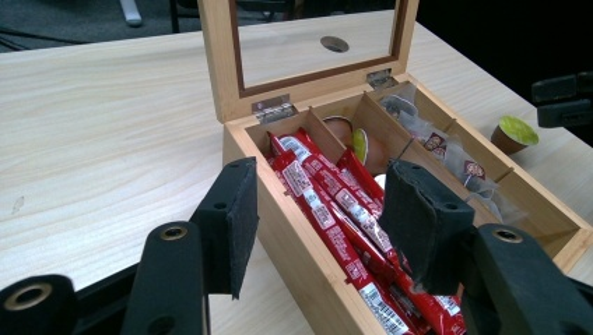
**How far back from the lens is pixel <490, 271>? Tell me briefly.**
Roughly 6.0 cm.

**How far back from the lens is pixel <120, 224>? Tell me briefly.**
Roughly 25.0 cm.

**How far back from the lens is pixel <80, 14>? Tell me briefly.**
Roughly 146.1 cm.

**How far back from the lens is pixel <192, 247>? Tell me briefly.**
Roughly 6.4 cm.

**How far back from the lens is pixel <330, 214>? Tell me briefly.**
Roughly 21.3 cm.

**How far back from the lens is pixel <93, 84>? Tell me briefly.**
Roughly 34.1 cm.

